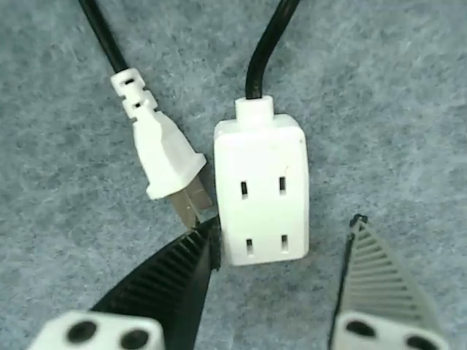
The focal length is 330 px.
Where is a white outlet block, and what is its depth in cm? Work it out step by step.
Position in the image: (262, 186)
Edges: (216, 184), (308, 175)
Size in the image = sqrt((308 - 216)^2 + (184 - 175)^2) = 92 px
True size: about 3.0 cm
Distance = focal length * true size / size in the image = 330 * 3.0 / 92 = 10.8 cm
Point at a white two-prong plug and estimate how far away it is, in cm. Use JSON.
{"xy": [166, 156], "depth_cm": 9.9}
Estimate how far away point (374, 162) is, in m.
0.119
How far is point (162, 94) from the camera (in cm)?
10.8
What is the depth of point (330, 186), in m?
0.124
